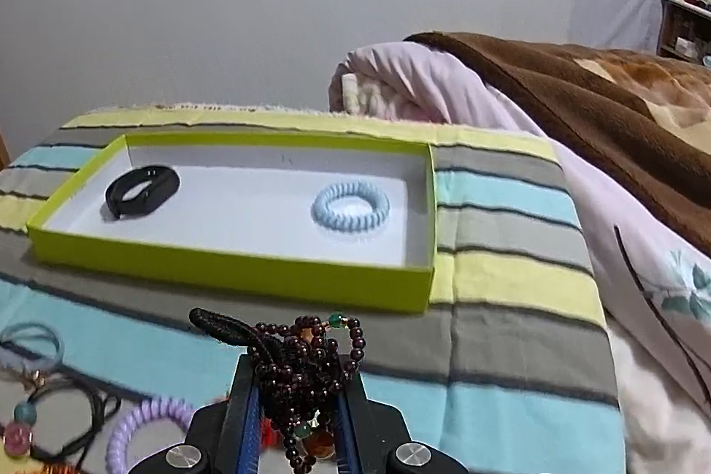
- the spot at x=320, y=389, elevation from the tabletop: 9.3 cm
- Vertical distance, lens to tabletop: 18.9 cm
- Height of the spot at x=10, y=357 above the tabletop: 0.0 cm
